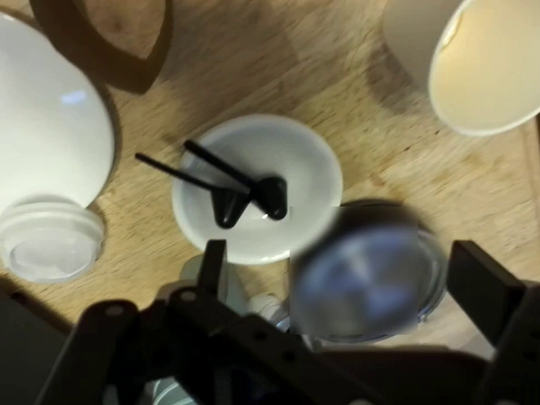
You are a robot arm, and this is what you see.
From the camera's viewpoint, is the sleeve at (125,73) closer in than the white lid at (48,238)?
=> yes
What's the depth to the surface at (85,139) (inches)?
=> ~12.2in
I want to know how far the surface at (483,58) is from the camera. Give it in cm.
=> ~28.0cm
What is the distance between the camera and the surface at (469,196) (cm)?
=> ~42.6cm
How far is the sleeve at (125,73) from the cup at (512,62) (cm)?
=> ~24.7cm
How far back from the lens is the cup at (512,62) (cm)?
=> ~26.2cm
